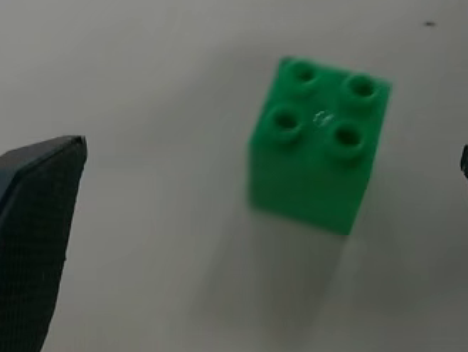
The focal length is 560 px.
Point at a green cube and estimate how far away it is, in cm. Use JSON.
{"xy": [313, 143], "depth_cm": 13.8}
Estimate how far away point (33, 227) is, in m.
0.07
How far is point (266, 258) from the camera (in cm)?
15.4
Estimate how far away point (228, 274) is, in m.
0.15
